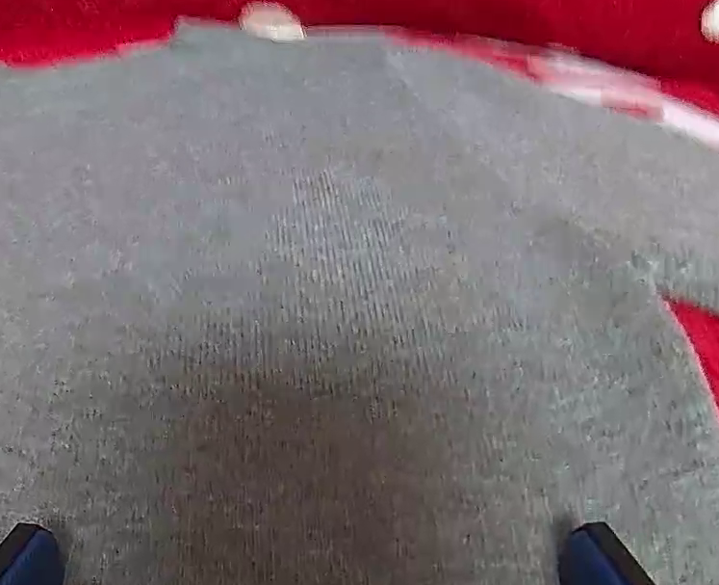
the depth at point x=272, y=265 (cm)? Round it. 16 cm.
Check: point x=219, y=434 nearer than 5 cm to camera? Nope
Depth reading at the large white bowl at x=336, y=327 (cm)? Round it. There isn't a large white bowl in this view.
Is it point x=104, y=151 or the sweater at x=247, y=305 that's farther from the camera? My answer is point x=104, y=151.
